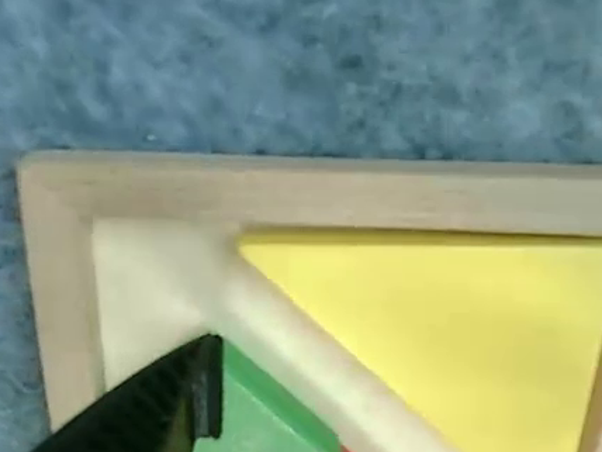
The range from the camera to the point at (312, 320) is 125 millimeters.
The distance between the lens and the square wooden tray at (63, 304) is 114 millimeters.
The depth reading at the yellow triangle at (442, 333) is 123 millimeters.
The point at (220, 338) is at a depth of 124 millimeters.
